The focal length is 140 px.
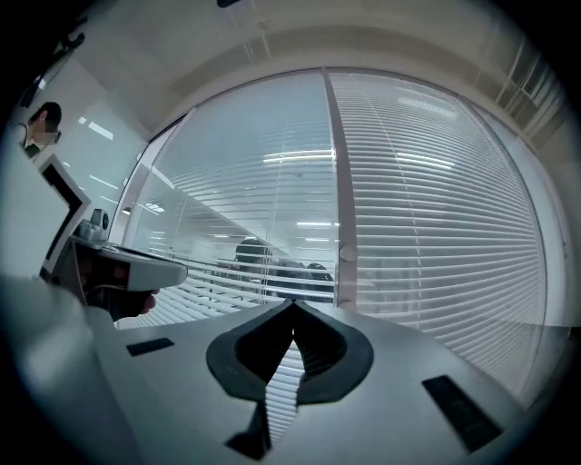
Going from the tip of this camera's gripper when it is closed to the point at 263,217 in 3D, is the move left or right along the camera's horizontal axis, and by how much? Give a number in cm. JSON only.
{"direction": "left", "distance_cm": 5.6}

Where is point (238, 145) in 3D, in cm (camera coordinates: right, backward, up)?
(-18.2, -41.2, 29.3)

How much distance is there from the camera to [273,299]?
0.250 meters

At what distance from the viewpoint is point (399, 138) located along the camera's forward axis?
0.955 ft

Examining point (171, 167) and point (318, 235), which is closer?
point (318, 235)

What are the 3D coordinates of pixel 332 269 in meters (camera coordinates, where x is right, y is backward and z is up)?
(0.077, -0.243, -0.072)

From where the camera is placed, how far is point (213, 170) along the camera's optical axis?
15.76 inches

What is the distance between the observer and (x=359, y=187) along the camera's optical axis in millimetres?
274

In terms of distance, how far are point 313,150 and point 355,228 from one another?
0.239 meters

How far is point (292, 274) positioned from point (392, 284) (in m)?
0.190

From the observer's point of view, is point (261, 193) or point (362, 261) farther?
point (261, 193)

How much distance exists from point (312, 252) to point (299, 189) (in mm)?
148

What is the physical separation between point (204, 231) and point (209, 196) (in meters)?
0.108

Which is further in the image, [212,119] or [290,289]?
[212,119]

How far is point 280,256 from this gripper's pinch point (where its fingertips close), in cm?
17.1

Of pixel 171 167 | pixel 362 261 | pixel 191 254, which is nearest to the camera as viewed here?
pixel 362 261

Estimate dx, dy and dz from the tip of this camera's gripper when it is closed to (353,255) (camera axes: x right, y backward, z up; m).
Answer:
(0.121, -0.129, 0.007)

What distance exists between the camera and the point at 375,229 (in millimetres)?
243

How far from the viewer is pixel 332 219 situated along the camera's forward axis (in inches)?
10.69

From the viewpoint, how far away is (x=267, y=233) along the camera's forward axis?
0.298 meters

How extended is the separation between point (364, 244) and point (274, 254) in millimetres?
179

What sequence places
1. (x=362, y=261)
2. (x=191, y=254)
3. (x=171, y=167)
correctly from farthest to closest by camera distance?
(x=171, y=167) → (x=191, y=254) → (x=362, y=261)

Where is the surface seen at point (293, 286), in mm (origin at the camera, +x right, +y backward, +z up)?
(5, -253, -108)

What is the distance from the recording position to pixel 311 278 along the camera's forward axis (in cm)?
25.2

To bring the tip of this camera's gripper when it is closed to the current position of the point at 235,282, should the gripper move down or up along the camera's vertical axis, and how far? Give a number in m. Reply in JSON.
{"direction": "down", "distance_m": 0.062}

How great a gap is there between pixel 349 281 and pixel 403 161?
1.075ft

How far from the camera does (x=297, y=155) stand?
13.50 inches
